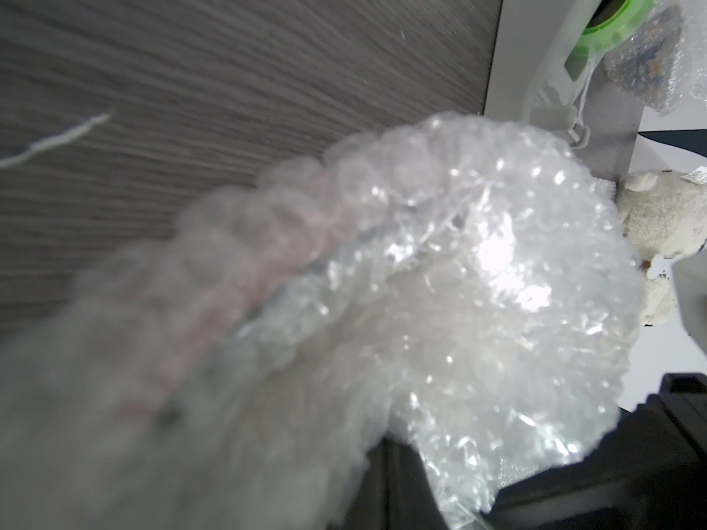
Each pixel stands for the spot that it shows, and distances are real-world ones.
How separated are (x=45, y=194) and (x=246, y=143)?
43 mm

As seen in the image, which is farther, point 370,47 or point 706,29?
point 706,29

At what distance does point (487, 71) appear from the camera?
153 mm

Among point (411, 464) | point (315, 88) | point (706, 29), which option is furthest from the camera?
point (706, 29)

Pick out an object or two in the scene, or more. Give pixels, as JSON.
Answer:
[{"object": "wrap", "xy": [453, 299]}]

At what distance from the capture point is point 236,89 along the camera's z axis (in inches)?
3.22

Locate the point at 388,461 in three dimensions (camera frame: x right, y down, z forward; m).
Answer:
(0.009, 0.043, 0.071)

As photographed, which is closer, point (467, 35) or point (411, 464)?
point (411, 464)

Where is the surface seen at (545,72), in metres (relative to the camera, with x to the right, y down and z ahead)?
(0.096, -0.090, 0.138)

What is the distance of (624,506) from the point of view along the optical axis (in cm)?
10.0

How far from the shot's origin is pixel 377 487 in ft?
0.210

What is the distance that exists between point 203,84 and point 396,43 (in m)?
0.074

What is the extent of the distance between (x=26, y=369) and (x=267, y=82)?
85 millimetres

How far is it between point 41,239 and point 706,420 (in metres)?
0.196

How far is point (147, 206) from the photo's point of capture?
0.076 m

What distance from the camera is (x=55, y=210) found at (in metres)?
0.067

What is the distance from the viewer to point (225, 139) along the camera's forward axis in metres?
0.083

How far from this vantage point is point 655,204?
0.373m
